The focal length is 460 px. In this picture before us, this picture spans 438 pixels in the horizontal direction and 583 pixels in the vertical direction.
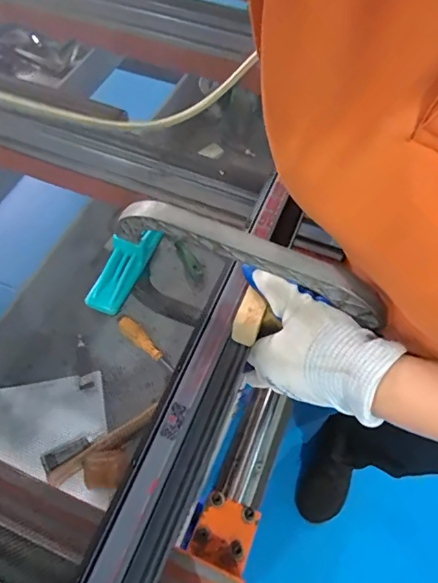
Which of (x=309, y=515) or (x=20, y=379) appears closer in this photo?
(x=20, y=379)

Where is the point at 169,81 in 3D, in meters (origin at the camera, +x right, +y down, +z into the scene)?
(-0.155, -0.656, 1.442)

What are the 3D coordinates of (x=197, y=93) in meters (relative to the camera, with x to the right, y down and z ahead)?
(-0.051, -0.467, 1.090)

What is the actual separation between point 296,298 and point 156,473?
15.5 centimetres

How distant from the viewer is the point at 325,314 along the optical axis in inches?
12.85

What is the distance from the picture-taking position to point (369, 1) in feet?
0.547

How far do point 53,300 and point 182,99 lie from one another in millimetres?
557

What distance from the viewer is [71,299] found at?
2.846ft

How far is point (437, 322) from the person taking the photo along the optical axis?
0.775 ft

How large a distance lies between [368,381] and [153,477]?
0.496ft

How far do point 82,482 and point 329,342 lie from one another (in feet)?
1.820

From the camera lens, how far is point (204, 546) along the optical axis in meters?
0.399

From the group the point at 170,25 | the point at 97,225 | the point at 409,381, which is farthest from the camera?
the point at 97,225

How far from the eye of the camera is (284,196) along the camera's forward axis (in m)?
0.426

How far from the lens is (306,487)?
3.613 ft

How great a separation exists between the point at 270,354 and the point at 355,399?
73 mm

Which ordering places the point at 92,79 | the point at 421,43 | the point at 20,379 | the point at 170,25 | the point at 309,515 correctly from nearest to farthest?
the point at 421,43
the point at 170,25
the point at 20,379
the point at 309,515
the point at 92,79

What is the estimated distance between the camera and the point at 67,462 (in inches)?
28.93

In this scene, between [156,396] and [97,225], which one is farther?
[97,225]

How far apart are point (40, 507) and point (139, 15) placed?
0.659m

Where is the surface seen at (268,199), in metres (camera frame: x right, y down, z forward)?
(0.045, -0.085, 0.427)

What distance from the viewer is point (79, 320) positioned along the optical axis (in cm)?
86.0

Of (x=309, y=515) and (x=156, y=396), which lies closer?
(x=156, y=396)
